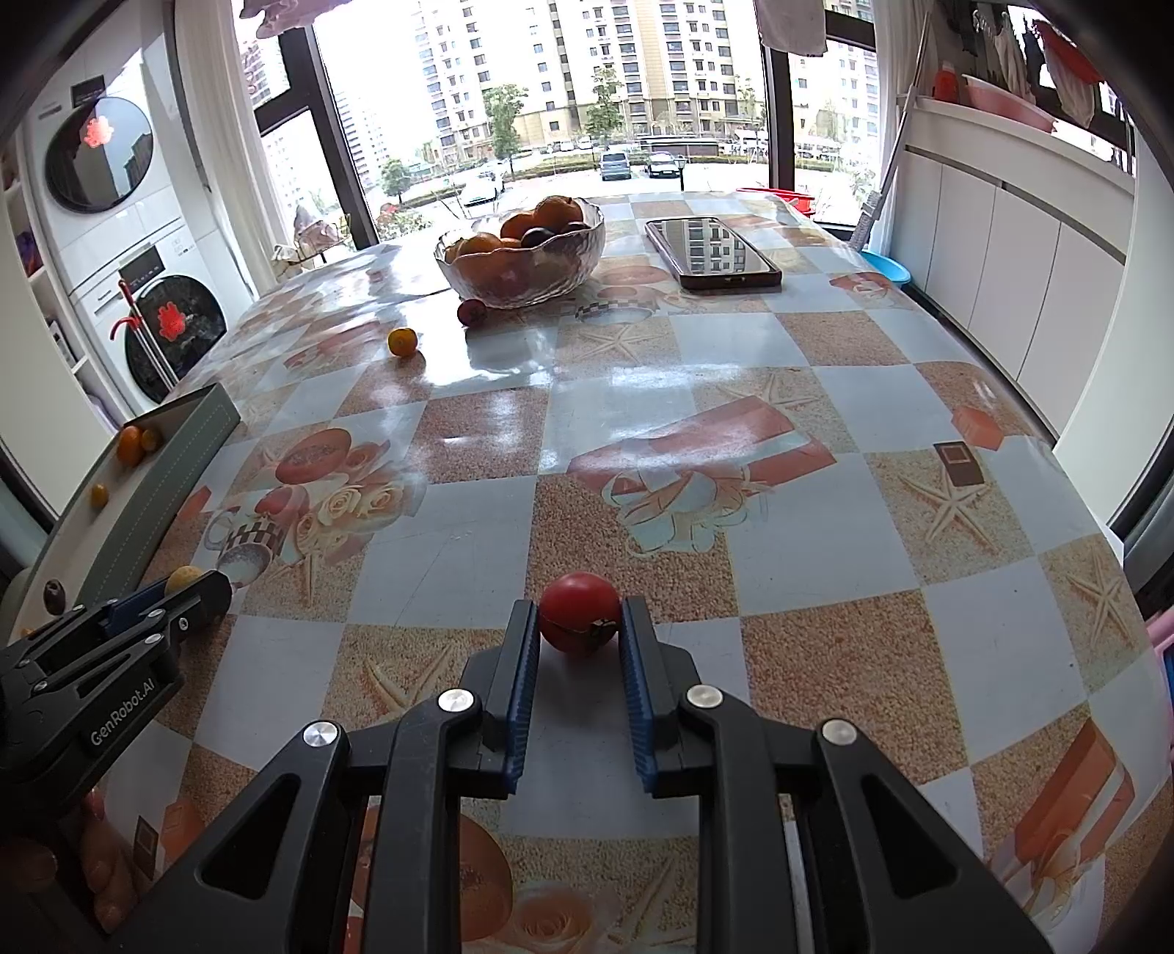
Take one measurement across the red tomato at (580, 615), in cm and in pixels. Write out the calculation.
Physical size ~ 2.3 cm
Edge pixels: (580, 571), (580, 655)
Size in pixels = 655 - 571 = 84 px
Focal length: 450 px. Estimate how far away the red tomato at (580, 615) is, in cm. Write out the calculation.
Distance from the camera = focal length * physical size / size in pixels = 450 * 2.3 / 84 = 12.3 cm
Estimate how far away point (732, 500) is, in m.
0.153
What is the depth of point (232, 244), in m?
1.330
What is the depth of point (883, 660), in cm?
10.4
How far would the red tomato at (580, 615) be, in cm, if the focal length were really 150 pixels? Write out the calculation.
Distance from the camera = focal length * physical size / size in pixels = 150 * 2.3 / 84 = 4.1 cm
